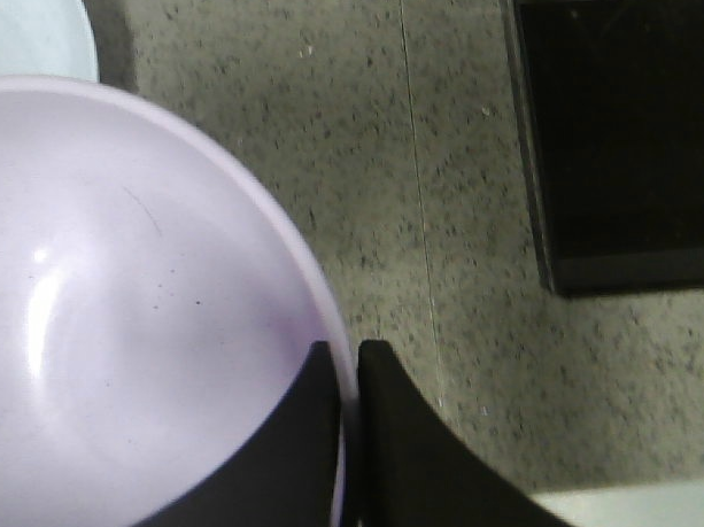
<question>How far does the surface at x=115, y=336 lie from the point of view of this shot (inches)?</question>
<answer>5.9 inches</answer>
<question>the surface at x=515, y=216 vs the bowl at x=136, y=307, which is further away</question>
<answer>The surface at x=515, y=216</answer>
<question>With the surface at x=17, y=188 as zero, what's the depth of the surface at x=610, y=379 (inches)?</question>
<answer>5.3 inches</answer>
